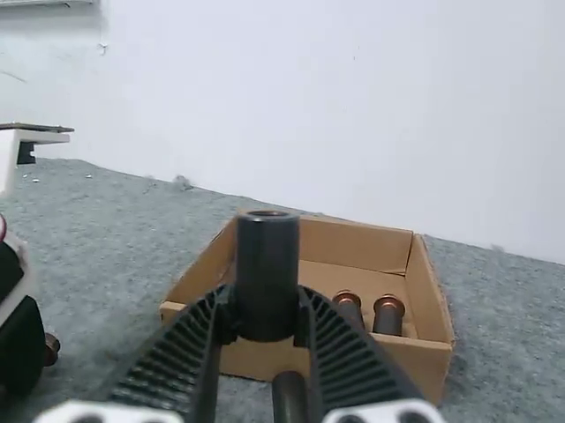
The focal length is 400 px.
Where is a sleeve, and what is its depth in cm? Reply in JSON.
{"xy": [267, 259], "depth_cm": 10.8}
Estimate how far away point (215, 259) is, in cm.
31.2
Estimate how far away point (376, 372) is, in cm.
8.3
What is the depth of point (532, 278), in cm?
35.8
